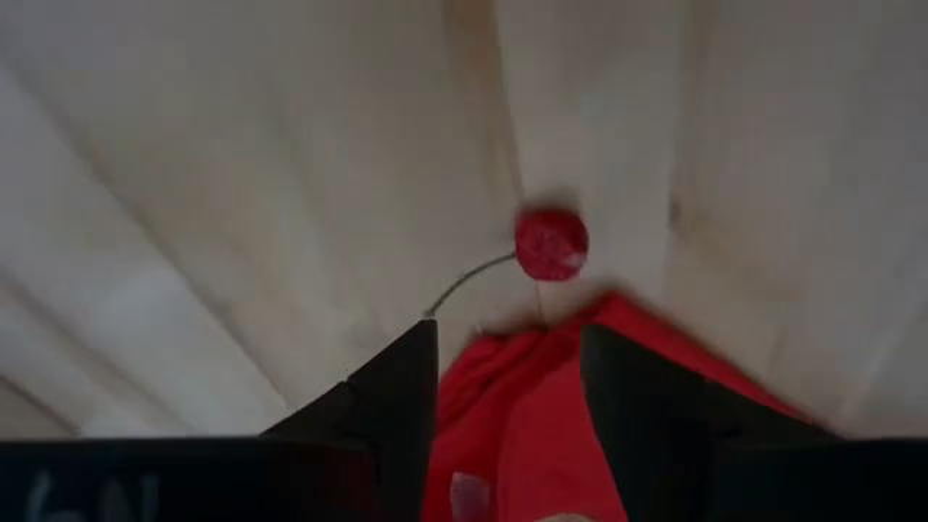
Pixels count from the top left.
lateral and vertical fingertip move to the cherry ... Right: 1.6 centimeters; up: 1.2 centimeters.
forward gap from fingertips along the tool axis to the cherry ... 4.2 centimeters.
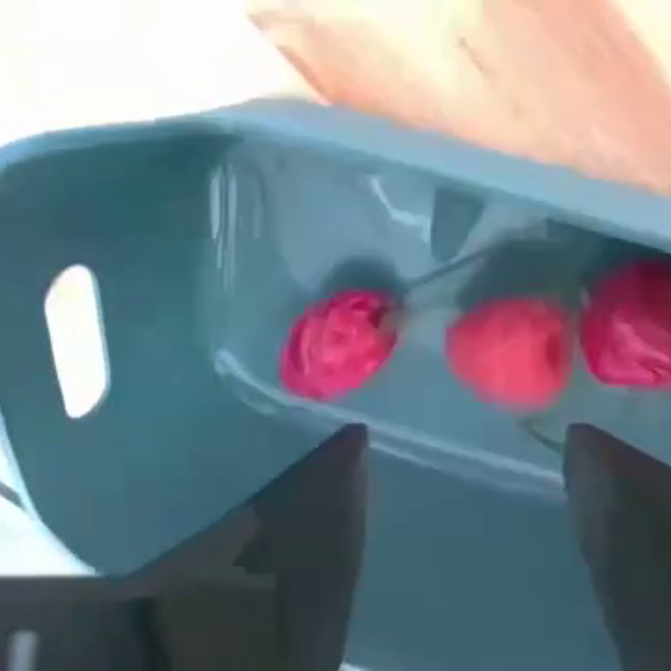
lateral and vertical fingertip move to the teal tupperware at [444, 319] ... Left: 0.4 centimeters; up: 0.9 centimeters.
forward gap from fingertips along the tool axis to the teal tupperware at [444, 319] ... 4.2 centimeters.
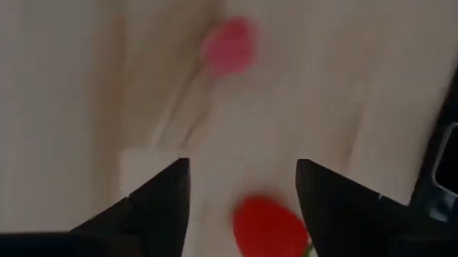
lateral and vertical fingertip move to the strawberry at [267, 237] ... Right: 1.7 centimeters; down: 5.7 centimeters.
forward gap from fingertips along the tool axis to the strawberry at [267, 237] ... 3.4 centimeters.
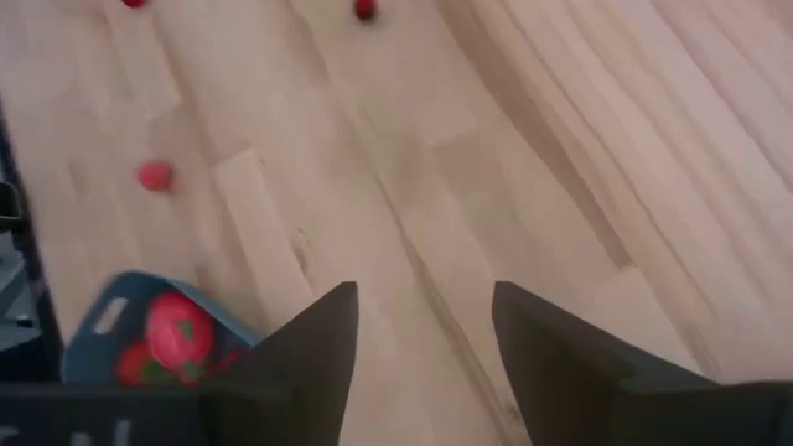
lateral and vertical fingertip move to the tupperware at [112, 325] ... Left: 23.9 centimeters; down: 13.3 centimeters.
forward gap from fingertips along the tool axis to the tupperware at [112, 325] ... 17.8 centimeters.
